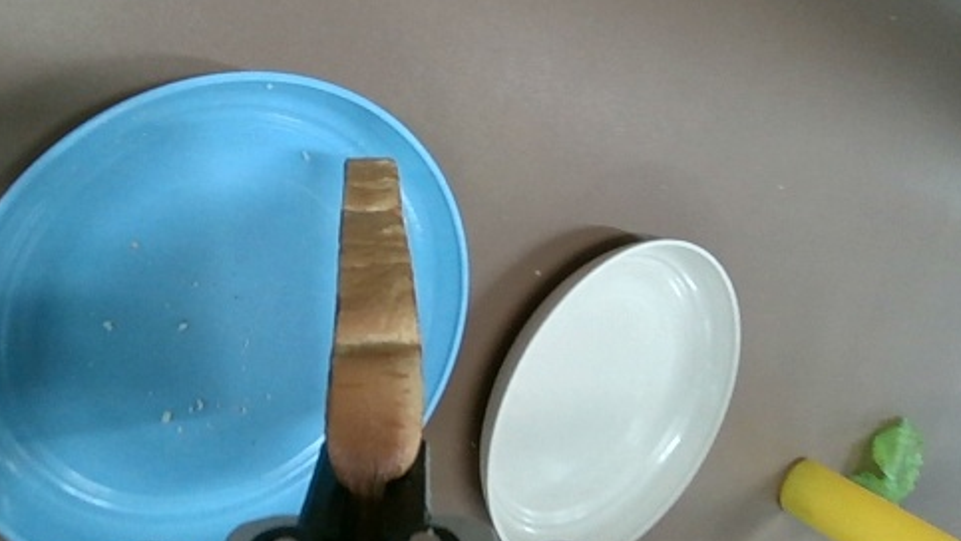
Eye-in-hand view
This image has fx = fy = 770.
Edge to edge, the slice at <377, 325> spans 1.5cm.
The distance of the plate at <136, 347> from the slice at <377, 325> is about 16.6cm.
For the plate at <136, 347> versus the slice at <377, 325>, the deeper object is the plate.
